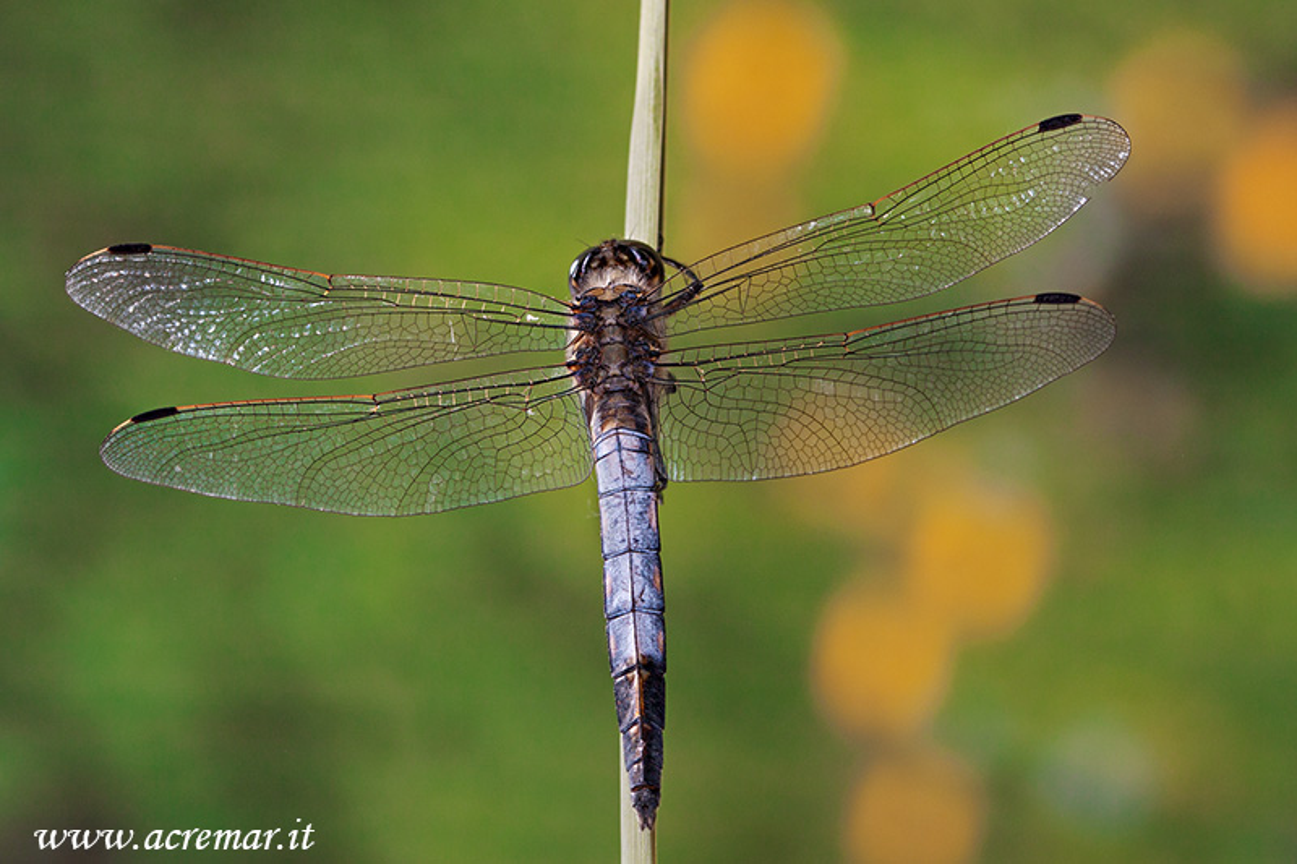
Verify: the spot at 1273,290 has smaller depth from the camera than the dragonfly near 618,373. no
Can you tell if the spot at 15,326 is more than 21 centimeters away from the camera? no
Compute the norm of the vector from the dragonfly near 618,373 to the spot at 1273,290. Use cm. 7.7
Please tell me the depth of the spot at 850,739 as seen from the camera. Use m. 0.115
